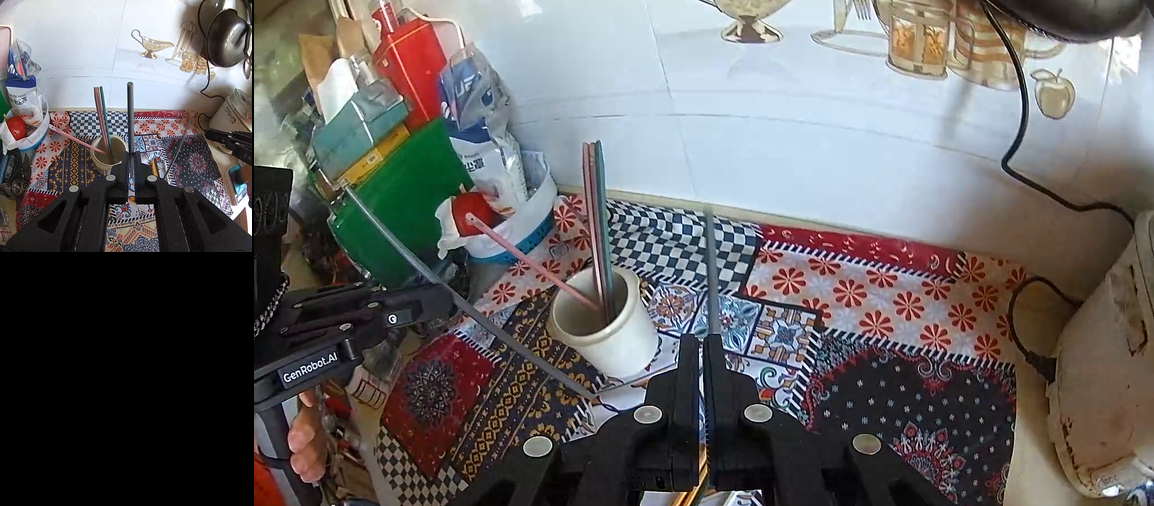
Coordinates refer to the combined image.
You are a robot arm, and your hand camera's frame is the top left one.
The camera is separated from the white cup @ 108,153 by 11.9 in.
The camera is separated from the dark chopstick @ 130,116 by 5.1 in.
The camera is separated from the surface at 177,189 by 2.6 in.
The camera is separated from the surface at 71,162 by 12.8 in.
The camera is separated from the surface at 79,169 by 12.4 in.
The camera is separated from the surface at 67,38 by 8.7 in.
